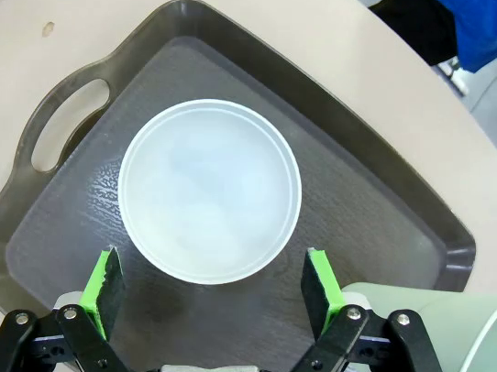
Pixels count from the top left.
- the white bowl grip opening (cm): 11.1
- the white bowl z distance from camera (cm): 24.5
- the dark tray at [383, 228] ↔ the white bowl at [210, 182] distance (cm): 16.3
